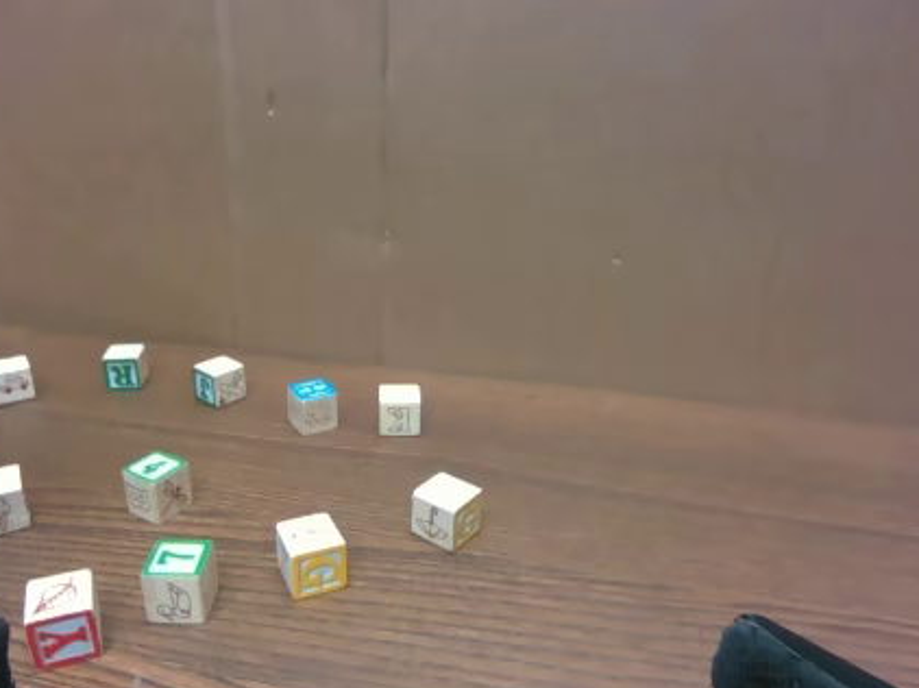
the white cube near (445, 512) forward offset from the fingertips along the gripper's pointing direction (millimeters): 263
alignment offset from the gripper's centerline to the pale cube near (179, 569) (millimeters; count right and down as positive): -99, 152
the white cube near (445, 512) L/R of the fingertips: right
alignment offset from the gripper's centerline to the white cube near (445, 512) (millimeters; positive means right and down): 35, 158
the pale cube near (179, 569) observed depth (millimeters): 344
